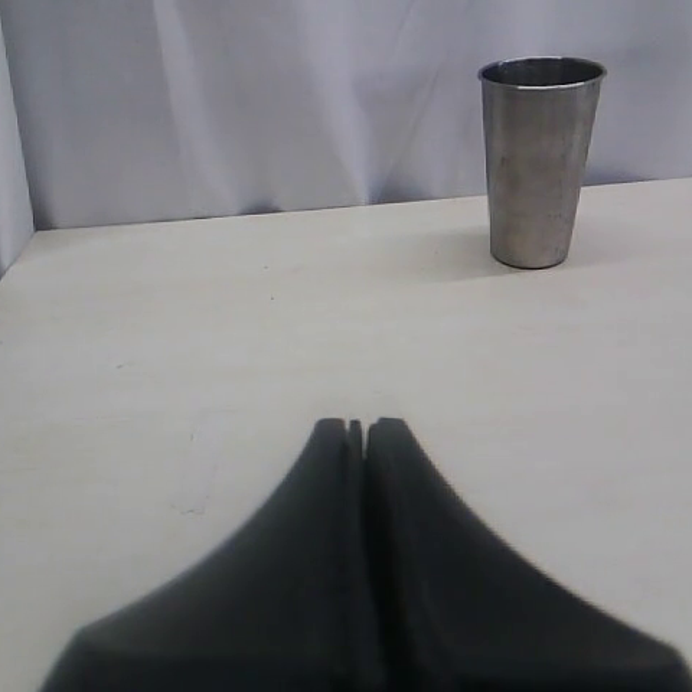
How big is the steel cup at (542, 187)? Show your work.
Actual span ~ 16.2 cm
Edge pixels: (542, 58), (542, 268)
Span in the image = 268 - 58 = 210 px
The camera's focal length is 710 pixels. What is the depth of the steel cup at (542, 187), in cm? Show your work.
Distance = focal length * actual span / span in the image = 710 * 16.2 / 210 = 54.8 cm
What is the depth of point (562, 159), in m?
0.501
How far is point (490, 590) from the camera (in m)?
0.067
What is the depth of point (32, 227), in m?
0.655
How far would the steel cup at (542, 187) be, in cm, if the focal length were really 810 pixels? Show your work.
Distance = focal length * actual span / span in the image = 810 * 16.2 / 210 = 62.5 cm
